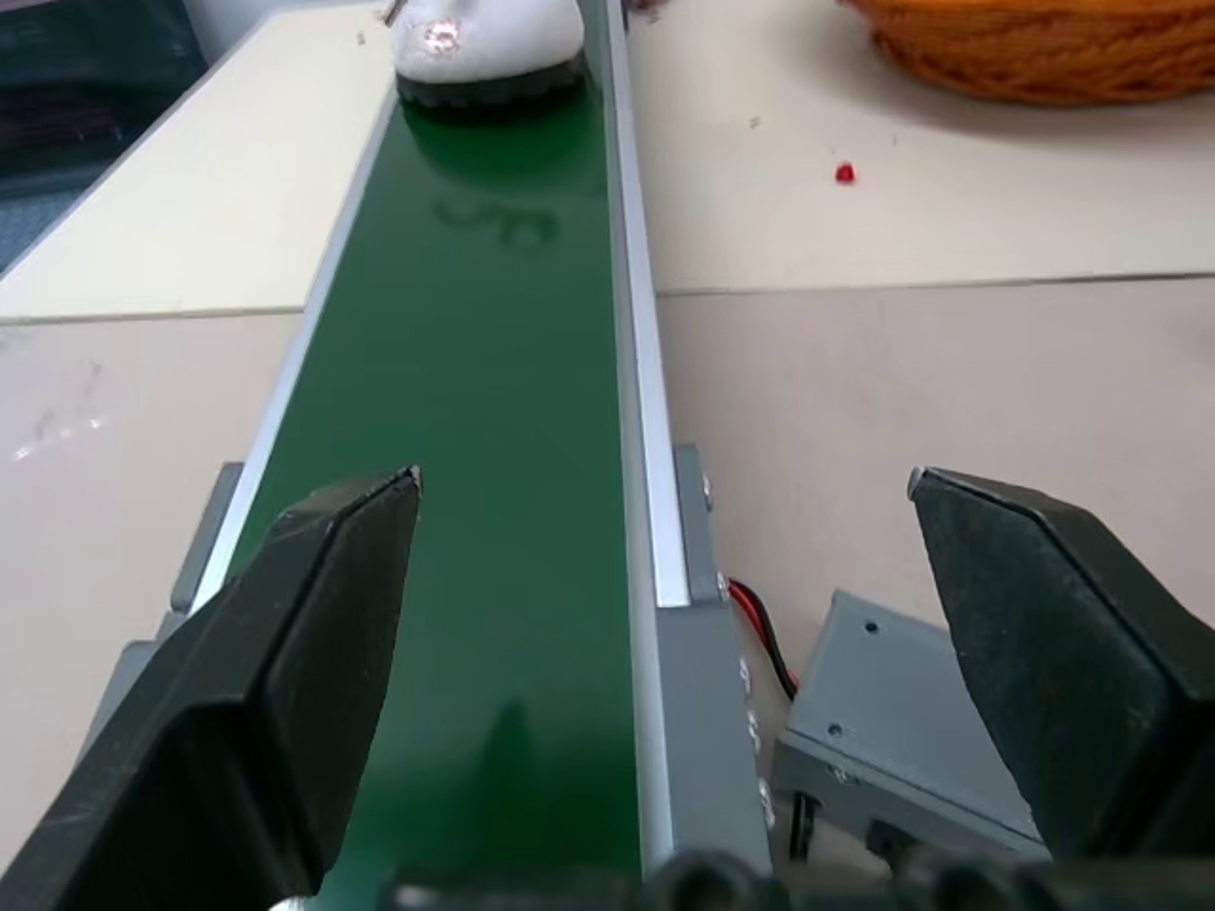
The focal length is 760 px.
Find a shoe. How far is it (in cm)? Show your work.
Pixel: (462, 52)
Edges: (393, 53), (579, 53)
Size in pixels = 579 - 393 = 186 px
Actual size ≈ 7.1 cm
Distance = focal length * actual size / size in pixels = 760 * 7.1 / 186 = 29.0 cm
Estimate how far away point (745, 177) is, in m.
0.345
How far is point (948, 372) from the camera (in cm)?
24.8
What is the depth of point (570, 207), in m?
0.219
